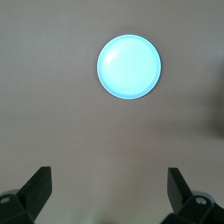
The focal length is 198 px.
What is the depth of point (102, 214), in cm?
68.8
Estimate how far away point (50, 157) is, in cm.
66.5
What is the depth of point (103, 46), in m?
0.591
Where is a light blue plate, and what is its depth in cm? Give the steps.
Position in the image: (129, 67)
Opposite edges: (97, 66), (161, 66)
Size in pixels = 161 - 97 = 64 px
Real size ≈ 18.7 cm
Distance = focal length * real size / size in pixels = 198 * 18.7 / 64 = 57.9 cm
